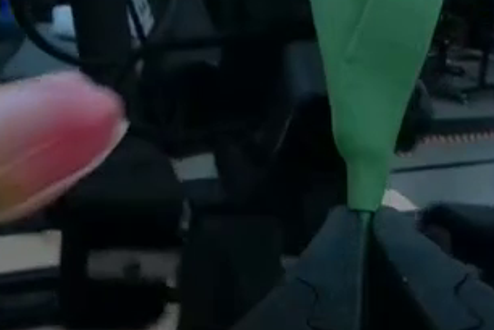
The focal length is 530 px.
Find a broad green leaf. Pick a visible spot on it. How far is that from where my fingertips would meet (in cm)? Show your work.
Where the fingertips would meet: pixel (367, 230), depth ~ 10.9 cm
Broad green leaf: pixel (388, 46), depth ~ 10.8 cm
Forward = object depth - fingertip depth = 10.8 - 10.9 = -0.1 cm
Right of the fingertips ~ 0.4 cm
Down from the fingertips ~ -3.8 cm
Distance = sqrt(forward**2 + right**2 + down**2) = sqrt((-0.1)**2 + 0.4**2 + (-3.8)**2) = 3.8 cm
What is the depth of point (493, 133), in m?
3.727
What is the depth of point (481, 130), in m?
3.799
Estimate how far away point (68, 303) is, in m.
0.196
